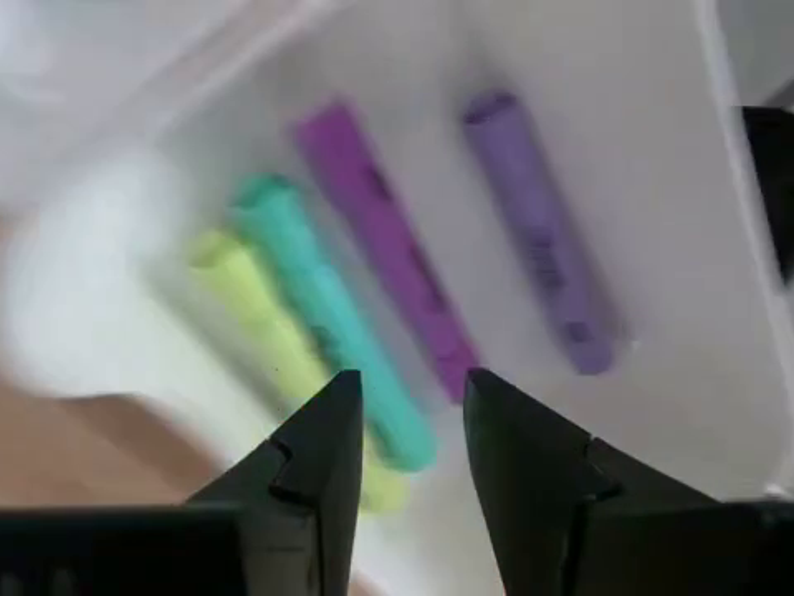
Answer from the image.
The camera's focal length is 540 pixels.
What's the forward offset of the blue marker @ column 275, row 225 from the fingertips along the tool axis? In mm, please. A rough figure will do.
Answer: Around 53 mm.
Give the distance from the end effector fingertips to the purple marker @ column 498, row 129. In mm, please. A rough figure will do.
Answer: Around 95 mm.
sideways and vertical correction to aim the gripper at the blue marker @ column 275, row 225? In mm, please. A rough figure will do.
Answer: Left by 36 mm; up by 22 mm.
